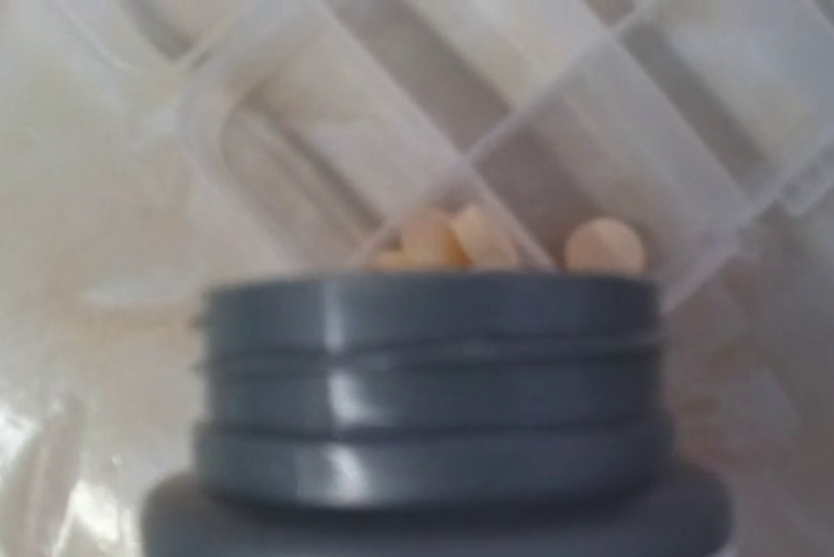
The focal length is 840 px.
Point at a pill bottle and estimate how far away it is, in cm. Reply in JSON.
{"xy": [440, 554], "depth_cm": 5.0}
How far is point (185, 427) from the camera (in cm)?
12.7
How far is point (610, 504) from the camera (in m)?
0.057
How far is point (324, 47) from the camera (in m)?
0.120
